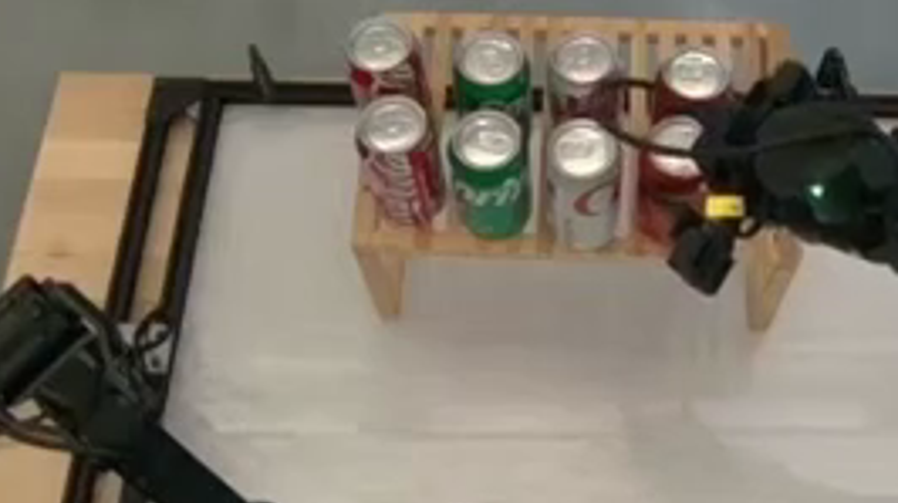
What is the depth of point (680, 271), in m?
0.777
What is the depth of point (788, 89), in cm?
78.8
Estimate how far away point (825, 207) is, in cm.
68.5
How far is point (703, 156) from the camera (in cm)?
73.4
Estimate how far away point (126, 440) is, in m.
0.675
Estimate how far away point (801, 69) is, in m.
0.789
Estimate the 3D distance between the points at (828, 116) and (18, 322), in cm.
52.1
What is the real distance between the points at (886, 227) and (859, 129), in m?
0.067
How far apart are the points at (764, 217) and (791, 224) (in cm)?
2.6
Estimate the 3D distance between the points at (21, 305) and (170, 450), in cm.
12.9
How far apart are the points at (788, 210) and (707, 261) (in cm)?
7.1
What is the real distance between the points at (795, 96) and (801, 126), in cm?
12.2
